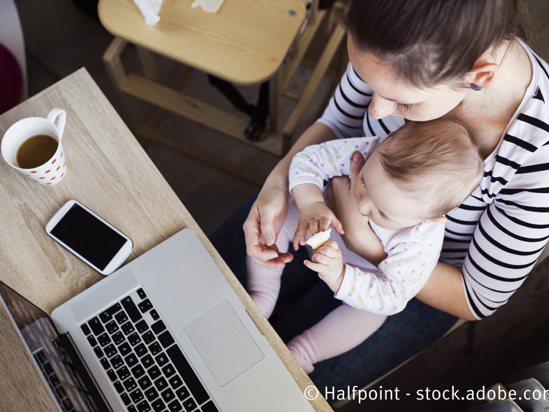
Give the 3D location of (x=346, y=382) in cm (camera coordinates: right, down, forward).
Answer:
(17, 43, 100)

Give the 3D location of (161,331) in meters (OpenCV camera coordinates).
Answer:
(-0.20, 0.22, 0.73)

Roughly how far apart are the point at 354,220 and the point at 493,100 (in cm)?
37

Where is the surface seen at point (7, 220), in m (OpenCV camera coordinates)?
(-0.52, 0.03, 0.78)

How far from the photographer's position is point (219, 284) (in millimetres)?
763

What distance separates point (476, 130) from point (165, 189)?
616 millimetres

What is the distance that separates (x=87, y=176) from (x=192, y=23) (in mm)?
671

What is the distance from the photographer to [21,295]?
2.38ft

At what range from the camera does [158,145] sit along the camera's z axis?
74.1 inches

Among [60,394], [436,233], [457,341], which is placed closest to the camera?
[60,394]

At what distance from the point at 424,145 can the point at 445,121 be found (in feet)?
0.22

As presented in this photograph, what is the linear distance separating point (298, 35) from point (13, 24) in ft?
3.41

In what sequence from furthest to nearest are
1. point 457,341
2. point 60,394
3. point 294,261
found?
point 457,341, point 294,261, point 60,394

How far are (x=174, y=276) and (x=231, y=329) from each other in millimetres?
146

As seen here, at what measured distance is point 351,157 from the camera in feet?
3.09

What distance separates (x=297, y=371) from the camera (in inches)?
28.3

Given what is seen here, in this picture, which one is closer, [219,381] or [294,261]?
[219,381]

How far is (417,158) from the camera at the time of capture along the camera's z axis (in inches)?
29.8

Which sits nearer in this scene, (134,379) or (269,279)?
(134,379)

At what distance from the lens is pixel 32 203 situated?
796mm

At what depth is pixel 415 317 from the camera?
1032 mm

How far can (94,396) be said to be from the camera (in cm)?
67

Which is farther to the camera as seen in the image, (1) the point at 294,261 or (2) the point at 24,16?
(2) the point at 24,16
